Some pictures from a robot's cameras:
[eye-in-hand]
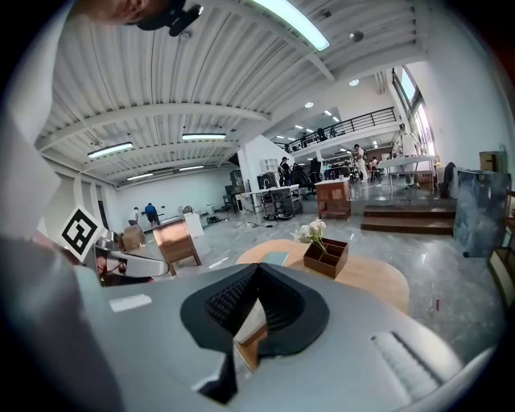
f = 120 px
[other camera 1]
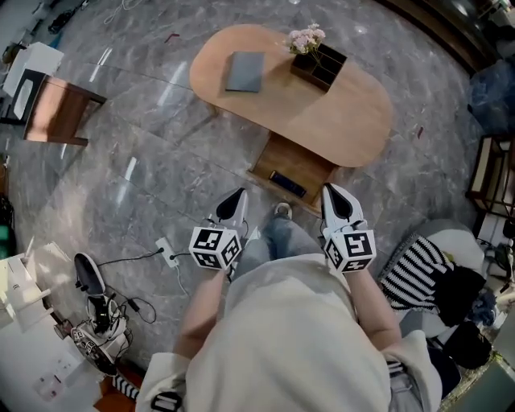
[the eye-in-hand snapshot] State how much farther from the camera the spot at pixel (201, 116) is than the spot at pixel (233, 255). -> Approximately 0.6 m
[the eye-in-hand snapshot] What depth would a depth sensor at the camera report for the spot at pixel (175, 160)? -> Approximately 4.2 m
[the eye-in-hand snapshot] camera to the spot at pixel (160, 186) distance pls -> Approximately 4.1 m
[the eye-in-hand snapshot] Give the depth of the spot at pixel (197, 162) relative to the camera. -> Approximately 4.8 m
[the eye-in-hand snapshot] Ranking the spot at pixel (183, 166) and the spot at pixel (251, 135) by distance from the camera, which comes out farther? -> The spot at pixel (183, 166)
